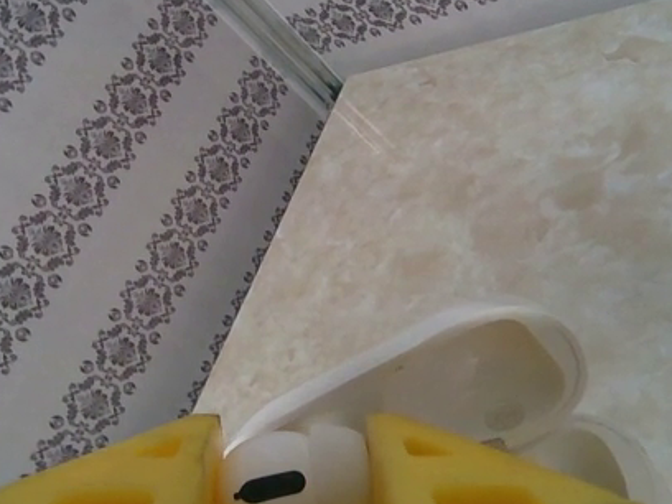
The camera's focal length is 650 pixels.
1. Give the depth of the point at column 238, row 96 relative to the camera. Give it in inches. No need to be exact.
The camera is 31 inches from the point at column 238, row 96.
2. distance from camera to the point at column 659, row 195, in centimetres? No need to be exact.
Somewhere near 47 centimetres.
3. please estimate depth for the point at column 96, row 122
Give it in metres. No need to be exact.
0.66 metres from the camera.
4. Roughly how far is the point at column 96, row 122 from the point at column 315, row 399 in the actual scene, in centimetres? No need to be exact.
Straight line: 64 centimetres.
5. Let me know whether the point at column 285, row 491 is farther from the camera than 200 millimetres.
no
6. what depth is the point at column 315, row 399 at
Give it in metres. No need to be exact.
The depth is 0.10 metres.
